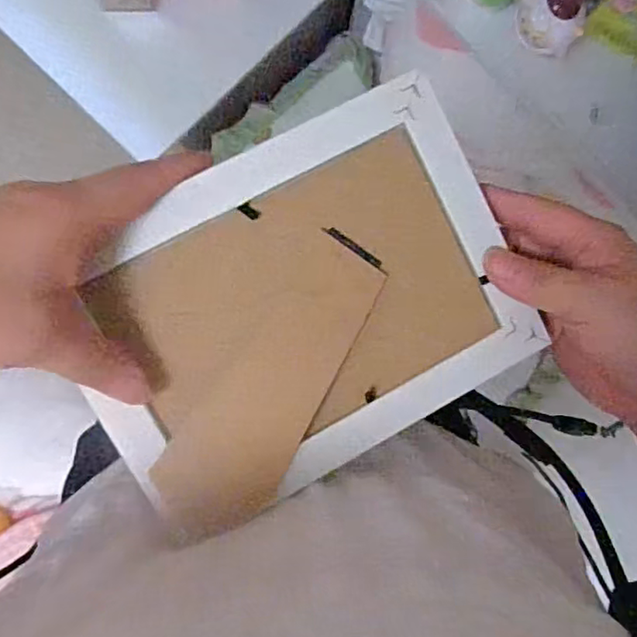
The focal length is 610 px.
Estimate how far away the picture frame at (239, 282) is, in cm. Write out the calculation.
Endpoints: (94, 414), (489, 203)
True span ≈ 19.5 cm
Span in pixels = √((489 - 94)² + (414 - 203)²) = 448 px
Depth = focal length · true span / span in pixels = 610 · 19.5 / 448 = 26.6 cm
